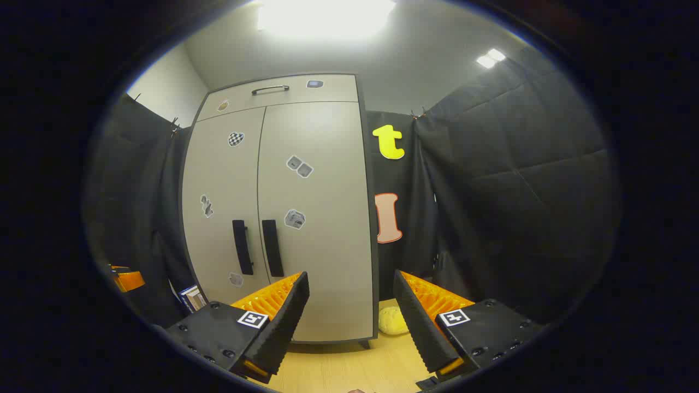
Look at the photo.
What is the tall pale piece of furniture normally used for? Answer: Storing things
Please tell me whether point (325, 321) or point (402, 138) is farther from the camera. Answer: Point (402, 138)
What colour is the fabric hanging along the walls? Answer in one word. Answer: Black
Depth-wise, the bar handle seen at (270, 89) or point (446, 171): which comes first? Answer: The bar handle seen at (270, 89)
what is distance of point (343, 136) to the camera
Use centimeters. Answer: 41.3 cm
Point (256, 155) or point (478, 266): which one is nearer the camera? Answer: Point (256, 155)
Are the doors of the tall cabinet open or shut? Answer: The cabinet's doors are shut.
